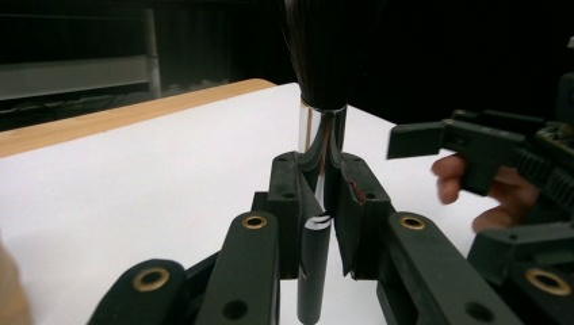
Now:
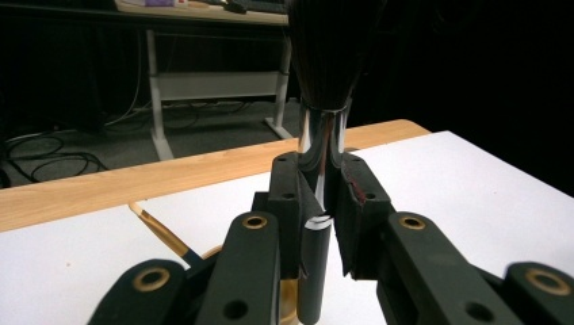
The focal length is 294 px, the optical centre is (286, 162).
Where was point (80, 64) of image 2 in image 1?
out of view
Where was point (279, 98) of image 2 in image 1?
[153, 85]
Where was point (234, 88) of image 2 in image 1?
[94, 78]
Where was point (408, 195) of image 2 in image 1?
[238, 142]
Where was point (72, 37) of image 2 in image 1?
out of view
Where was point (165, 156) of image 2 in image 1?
hidden
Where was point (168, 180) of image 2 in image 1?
out of view
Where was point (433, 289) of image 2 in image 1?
on the gripper
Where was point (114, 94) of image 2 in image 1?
out of view
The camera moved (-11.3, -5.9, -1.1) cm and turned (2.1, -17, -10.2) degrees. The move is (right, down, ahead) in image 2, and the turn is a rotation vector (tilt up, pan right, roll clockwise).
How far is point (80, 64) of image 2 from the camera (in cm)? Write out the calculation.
Same point in image 1: out of view, so can't triangulate
Estimated depth ≈ 123.5 cm
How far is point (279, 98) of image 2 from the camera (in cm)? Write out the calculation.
Same point in image 1: (153, 85)
Lens distortion: small
With the camera's turn undone = (153, 85) rotated by (-2.1, 17, 10.2) degrees = (261, 89)
Shift in x = 261 - 279 = -18 px
Pixels from centre = 261 - 286 = -25 px
Depth = (focal length × move right - pixels from centre × move ahead) / shift = (294 × (-11.3) - (-25) × (-1.1)) / (-18) = (-3322.2 - 27.5) / (-18) = -3349.7 / (-18) = 186.1 cm
